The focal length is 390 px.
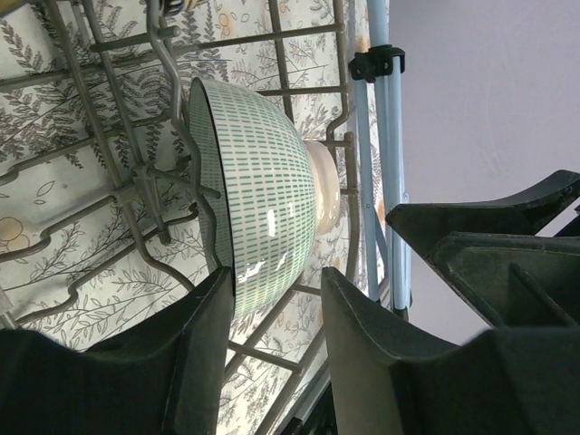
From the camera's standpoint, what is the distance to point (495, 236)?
0.175 meters

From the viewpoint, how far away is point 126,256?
20.3cm

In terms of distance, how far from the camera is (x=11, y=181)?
139 mm

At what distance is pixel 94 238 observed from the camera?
0.611 feet

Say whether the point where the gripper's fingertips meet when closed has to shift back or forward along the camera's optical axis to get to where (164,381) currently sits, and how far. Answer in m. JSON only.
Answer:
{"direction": "back", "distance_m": 0.090}

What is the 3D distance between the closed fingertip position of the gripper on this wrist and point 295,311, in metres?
0.247

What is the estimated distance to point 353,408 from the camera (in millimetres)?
80

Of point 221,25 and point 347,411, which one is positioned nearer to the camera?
point 347,411

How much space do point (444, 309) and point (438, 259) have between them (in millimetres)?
616

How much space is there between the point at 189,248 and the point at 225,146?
0.407ft

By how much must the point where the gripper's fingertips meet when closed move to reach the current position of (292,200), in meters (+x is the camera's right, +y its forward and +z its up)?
(0.005, 0.004, 0.027)

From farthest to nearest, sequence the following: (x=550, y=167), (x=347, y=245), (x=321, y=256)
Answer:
(x=550, y=167) → (x=347, y=245) → (x=321, y=256)

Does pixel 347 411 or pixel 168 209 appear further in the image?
pixel 168 209

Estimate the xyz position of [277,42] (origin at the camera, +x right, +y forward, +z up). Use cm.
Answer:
(-0.7, 20.7, 9.3)

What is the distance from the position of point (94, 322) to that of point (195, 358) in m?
0.138

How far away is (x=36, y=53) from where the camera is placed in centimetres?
15.5

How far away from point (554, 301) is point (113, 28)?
239 millimetres

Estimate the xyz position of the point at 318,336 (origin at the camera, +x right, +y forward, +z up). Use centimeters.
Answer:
(1.6, 21.6, -6.6)

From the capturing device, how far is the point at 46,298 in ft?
0.553

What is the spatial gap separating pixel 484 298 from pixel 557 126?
503 millimetres

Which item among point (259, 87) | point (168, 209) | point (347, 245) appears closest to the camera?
point (168, 209)

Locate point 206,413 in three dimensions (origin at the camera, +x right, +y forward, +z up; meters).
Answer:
(-0.020, 0.090, -0.046)

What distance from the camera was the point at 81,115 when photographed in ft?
0.571

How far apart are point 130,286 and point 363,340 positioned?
16.6 cm

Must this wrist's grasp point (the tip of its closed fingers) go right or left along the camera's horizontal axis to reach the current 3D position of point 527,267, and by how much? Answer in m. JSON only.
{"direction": "right", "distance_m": 0.109}

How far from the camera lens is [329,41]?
384 mm

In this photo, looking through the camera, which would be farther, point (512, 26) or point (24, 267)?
point (512, 26)
